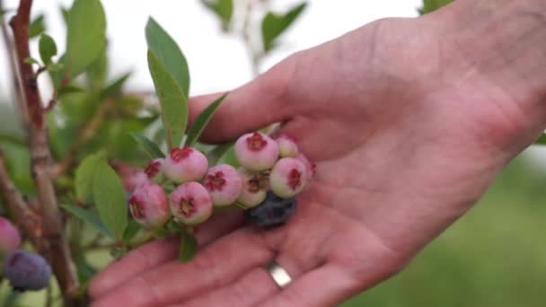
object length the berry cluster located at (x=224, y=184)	5.7 cm
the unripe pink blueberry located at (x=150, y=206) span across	1.4 cm
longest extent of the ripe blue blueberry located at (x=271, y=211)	1.7 cm
